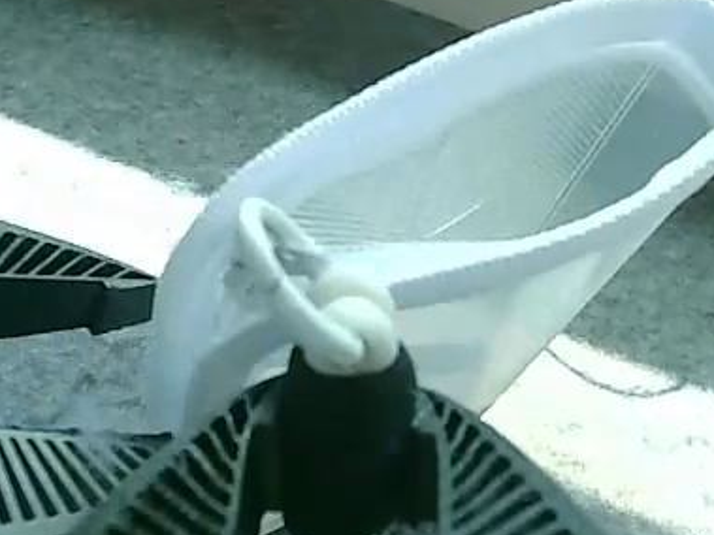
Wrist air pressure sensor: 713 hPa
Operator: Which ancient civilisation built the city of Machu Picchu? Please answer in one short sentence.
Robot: Machu Picchu was built by the Inca civilisation.
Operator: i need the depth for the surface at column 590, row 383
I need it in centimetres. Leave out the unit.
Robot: 35.9
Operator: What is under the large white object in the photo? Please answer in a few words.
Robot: A grey, speckled surface
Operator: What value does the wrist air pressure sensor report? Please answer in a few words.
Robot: 713 hPa
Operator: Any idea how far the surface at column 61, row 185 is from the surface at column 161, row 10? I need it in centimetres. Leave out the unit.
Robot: 14.5
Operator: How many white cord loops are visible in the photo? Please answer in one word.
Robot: One
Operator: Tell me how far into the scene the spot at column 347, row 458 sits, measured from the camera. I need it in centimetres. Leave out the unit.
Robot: 11.6
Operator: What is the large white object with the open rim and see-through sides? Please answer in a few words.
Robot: A white mesh bag
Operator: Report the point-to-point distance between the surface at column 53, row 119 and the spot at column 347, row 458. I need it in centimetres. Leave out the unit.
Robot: 35.8
